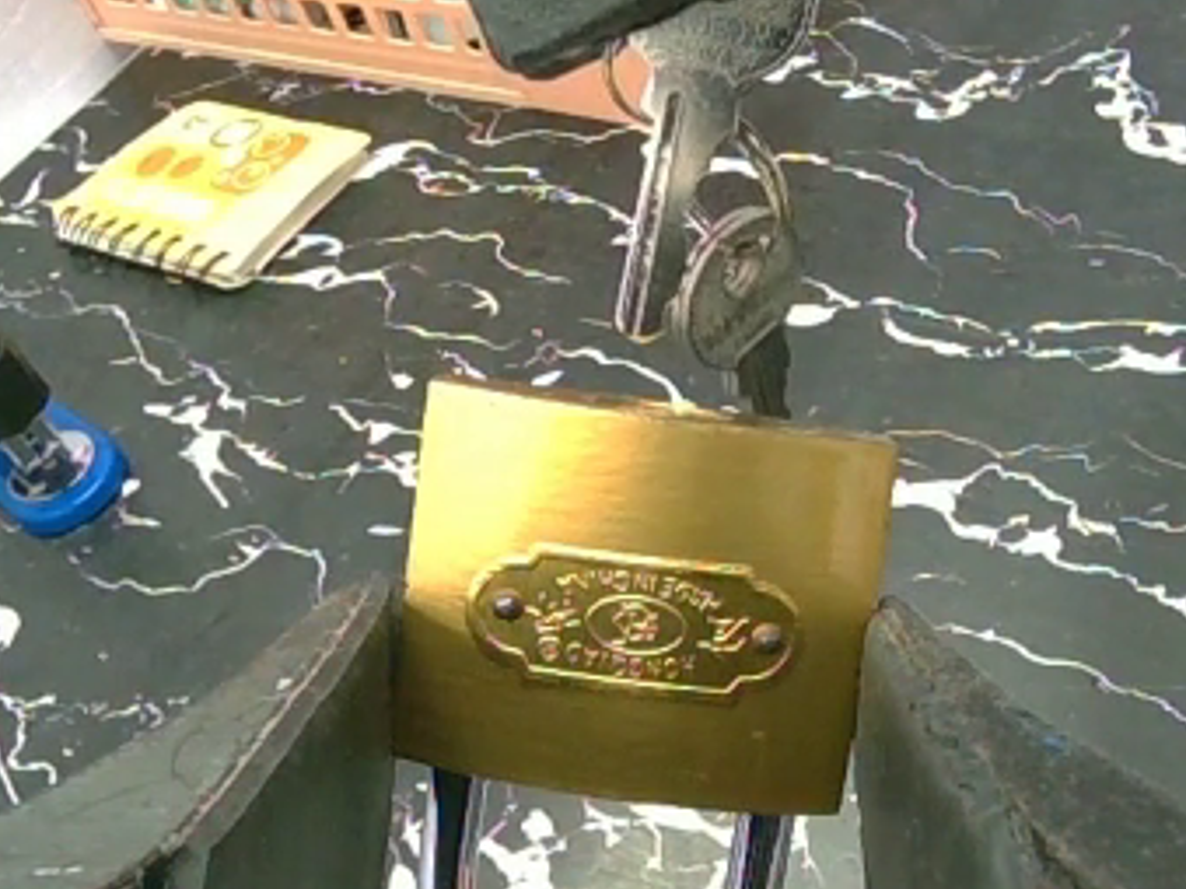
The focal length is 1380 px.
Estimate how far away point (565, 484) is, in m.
0.135
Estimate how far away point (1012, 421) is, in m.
0.357
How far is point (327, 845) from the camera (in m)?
0.112
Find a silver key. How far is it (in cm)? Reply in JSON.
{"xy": [732, 40], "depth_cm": 13.4}
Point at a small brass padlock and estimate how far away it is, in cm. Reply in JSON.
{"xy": [641, 582], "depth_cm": 13.4}
